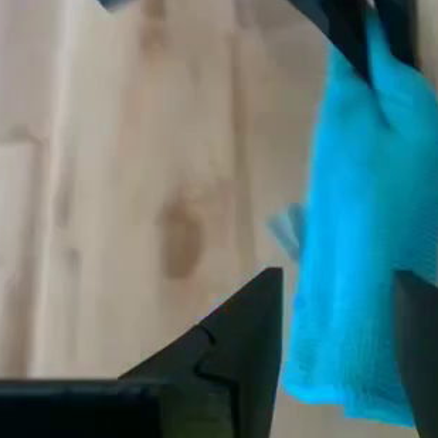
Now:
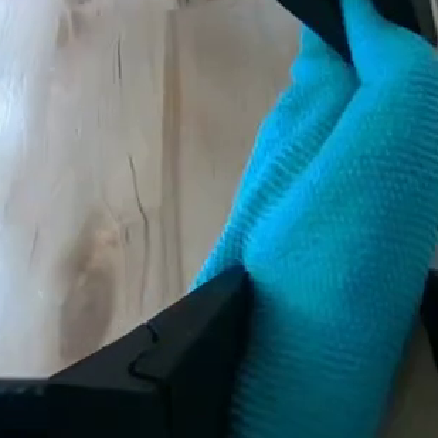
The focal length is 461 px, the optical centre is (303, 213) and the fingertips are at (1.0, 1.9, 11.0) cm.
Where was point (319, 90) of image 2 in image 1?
[353, 105]
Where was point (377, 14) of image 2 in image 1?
[391, 53]
